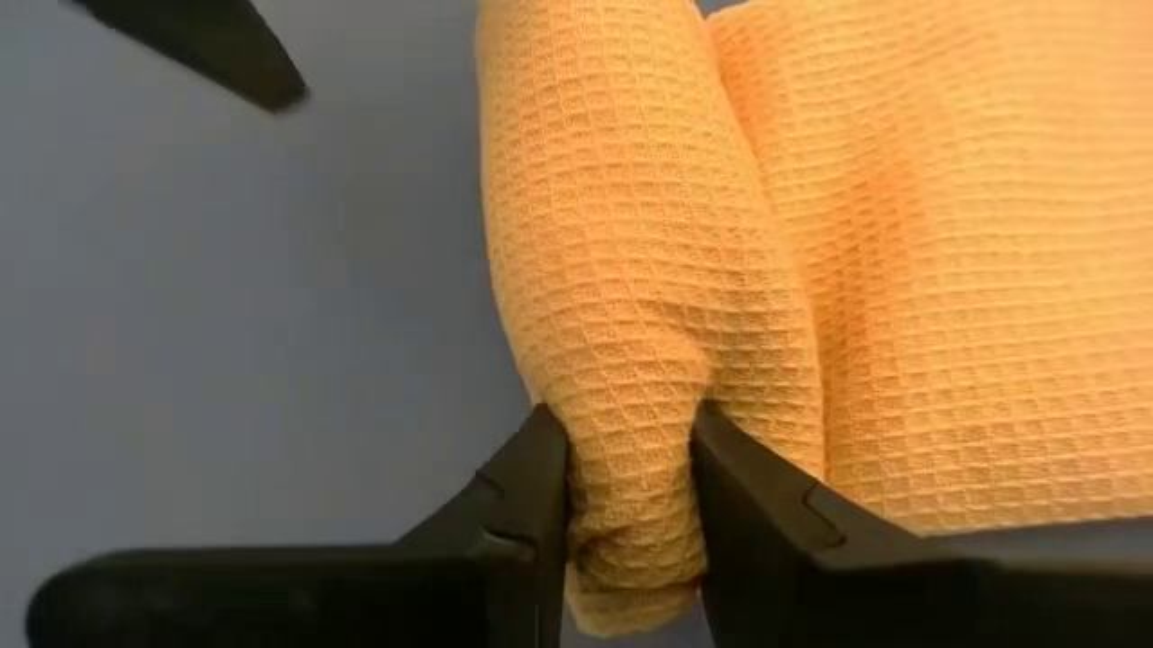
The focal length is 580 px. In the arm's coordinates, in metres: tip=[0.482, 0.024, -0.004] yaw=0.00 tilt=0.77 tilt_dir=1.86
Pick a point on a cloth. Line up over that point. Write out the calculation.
Cloth: at (818, 188)
Spot straight below the gripper: (634, 425)
Error right in the image ≈ 0.042 m
Error up in the image ≈ 0.057 m
Image right, in the arm's axes = (cos(yaw), sin(yaw)) = (cos(0.00), sin(0.00)) = (1.000, 0.000)
Image up, in the arm's axes = (-sin(yaw), cos(yaw)) = (0.000, 1.000)
Move = error right · image right + error up · image up = 0.042 · (1.000, 0.000) + 0.057 · (0.000, 1.000) = (0.042, 0.057) m
Target = tip + move = (0.482, 0.024) + (0.042, 0.057) = (0.524, 0.081) m
Distance to move = √(0.042² + 0.057²) = 0.071 m
Lined up to begin with (within 0.02 m)? 0.071 ≥ 0.02, so no
